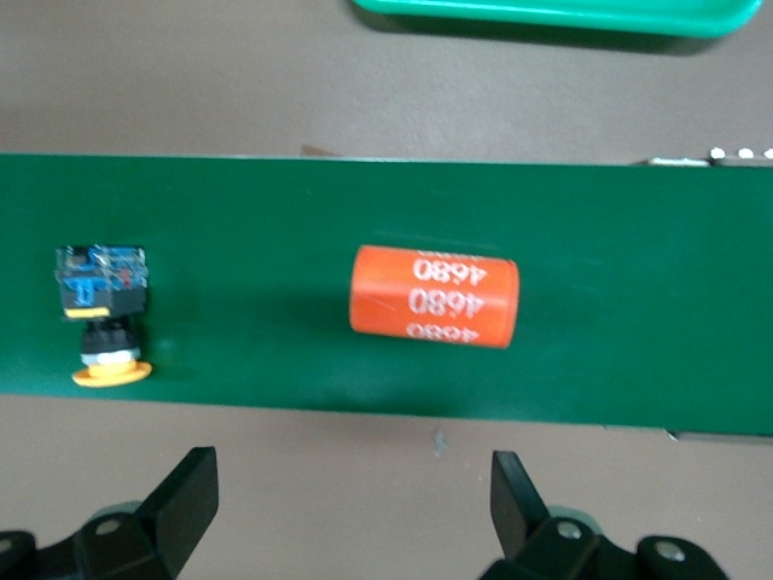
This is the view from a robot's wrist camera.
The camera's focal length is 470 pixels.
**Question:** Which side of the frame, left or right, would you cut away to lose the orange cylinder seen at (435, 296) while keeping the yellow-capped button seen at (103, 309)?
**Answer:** Right.

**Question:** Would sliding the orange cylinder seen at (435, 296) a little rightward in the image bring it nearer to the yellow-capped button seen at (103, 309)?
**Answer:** No.

